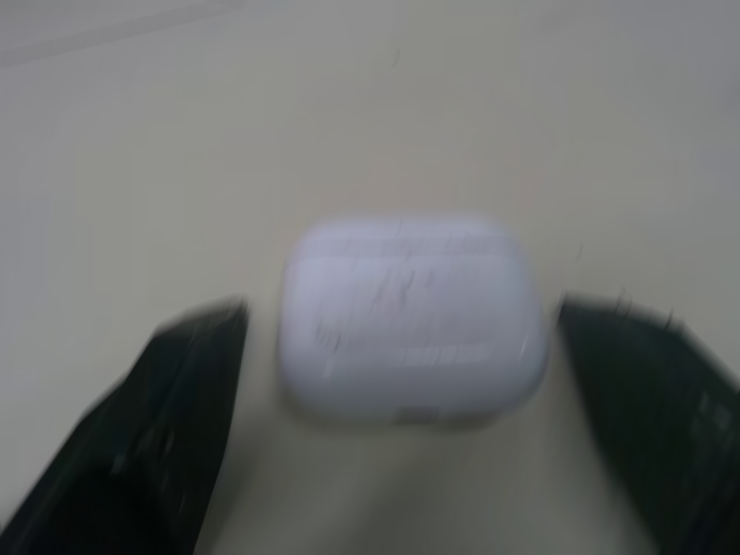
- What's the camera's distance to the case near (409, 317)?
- about 8.2 cm
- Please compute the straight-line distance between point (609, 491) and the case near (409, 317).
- about 5.0 cm
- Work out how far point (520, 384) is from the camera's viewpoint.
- about 8.0 cm
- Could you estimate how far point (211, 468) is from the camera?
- about 7.3 cm
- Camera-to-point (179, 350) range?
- about 6.9 cm
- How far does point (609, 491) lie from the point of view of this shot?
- about 8.5 cm
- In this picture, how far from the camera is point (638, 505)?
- about 7.2 cm
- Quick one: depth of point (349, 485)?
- about 8.6 cm
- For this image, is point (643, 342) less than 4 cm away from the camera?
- nope
